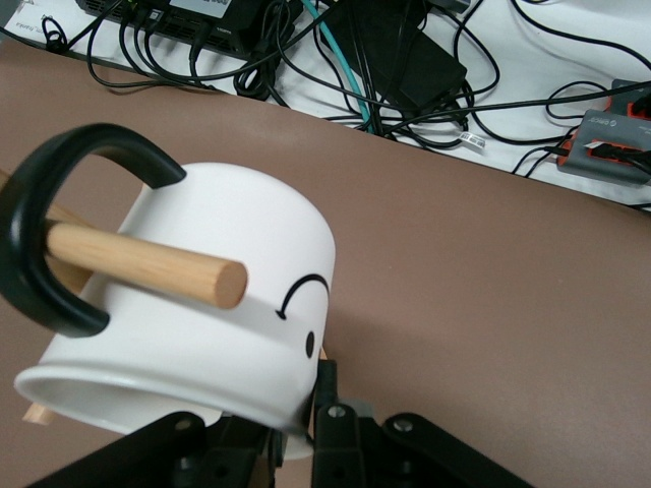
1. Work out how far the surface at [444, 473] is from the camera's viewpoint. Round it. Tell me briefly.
The depth of the surface at [444, 473] is 9 centimeters.
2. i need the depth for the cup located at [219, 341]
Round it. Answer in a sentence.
The distance between the camera and the cup located at [219, 341] comes out to 11 centimeters.
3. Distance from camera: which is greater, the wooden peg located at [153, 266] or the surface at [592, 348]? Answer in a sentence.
Of the wooden peg located at [153, 266] and the surface at [592, 348], the one farther from the camera is the surface at [592, 348].
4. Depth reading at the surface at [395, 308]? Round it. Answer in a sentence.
The camera sees the surface at [395, 308] at a depth of 41 centimeters.
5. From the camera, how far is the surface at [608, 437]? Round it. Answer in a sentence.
Measured from the camera, the surface at [608, 437] is 37 centimeters away.
